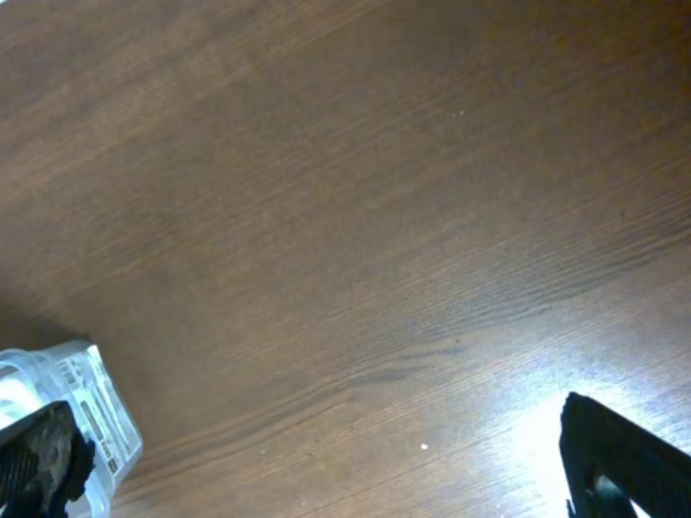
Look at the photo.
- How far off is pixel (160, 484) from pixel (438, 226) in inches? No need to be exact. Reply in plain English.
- That's roughly 12 inches.
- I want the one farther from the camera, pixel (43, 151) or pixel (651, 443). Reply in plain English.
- Looks like pixel (43, 151).
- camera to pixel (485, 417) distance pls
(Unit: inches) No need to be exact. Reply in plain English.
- 15 inches, roughly.
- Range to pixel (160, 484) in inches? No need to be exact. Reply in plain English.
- The depth is 15 inches.
